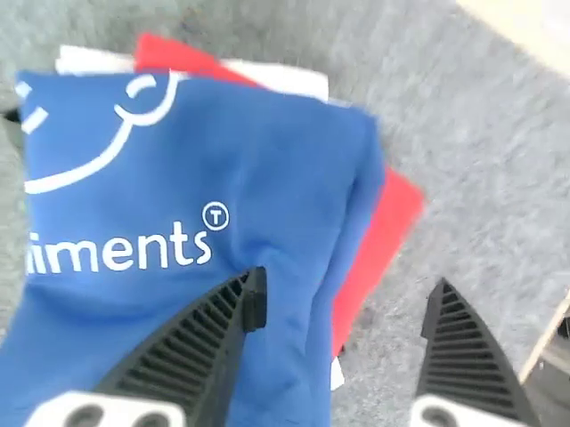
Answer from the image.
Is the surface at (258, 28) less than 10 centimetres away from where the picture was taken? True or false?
false

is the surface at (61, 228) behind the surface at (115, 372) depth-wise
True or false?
true

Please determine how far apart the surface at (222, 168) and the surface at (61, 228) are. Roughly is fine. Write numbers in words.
six centimetres

